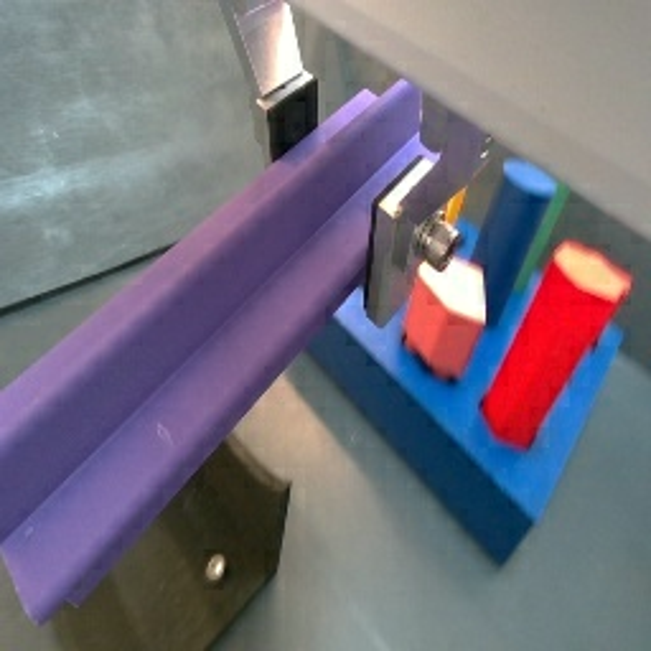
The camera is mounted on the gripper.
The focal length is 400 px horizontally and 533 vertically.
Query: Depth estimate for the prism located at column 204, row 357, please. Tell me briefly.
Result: 12 cm.
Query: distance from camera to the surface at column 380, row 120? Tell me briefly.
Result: Depth: 15 cm.
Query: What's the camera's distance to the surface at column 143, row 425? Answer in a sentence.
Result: It's about 11 cm away.
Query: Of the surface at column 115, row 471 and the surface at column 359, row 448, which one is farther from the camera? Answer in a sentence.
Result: The more distant is the surface at column 359, row 448.
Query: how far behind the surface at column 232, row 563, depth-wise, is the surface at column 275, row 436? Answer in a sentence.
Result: The gap is 7 cm.
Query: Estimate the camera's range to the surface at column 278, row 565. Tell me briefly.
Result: 24 cm or so.
